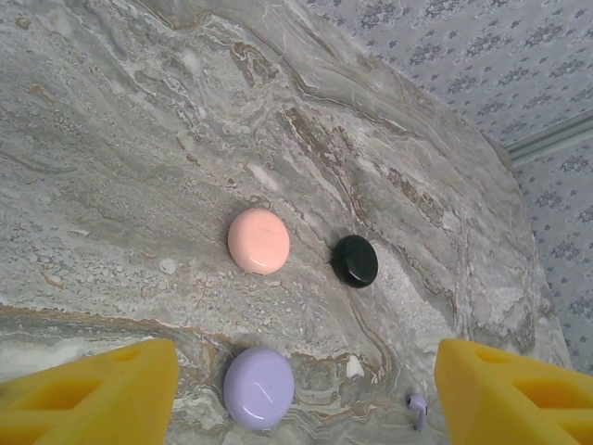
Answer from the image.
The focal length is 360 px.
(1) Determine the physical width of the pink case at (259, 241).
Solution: 47 mm
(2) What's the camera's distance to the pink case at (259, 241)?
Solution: 259 mm
